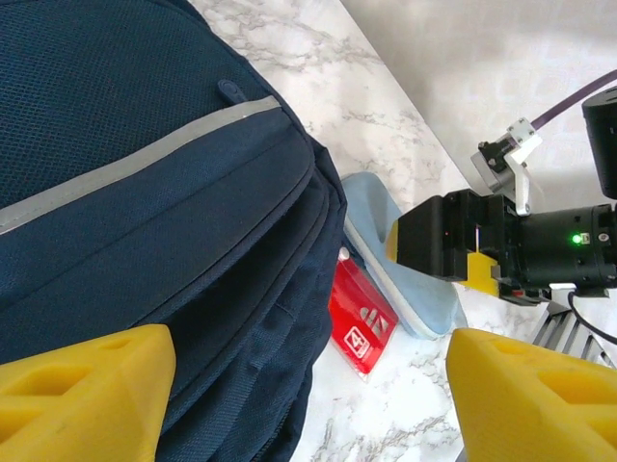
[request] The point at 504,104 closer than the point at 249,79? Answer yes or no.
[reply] No.
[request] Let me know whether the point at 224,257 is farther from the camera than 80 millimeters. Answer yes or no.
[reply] Yes.
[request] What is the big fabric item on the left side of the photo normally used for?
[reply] It is normally used for carrying belongings such as books or clothes.
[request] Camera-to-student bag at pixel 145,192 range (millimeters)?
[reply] Around 145 millimeters.
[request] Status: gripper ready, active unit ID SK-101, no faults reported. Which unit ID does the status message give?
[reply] The status message gives the unit ID SK-101.
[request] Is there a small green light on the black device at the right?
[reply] Yes, there is.
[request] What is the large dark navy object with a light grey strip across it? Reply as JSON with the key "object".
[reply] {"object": "backpack"}
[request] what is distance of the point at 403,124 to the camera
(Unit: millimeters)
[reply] Around 570 millimeters.
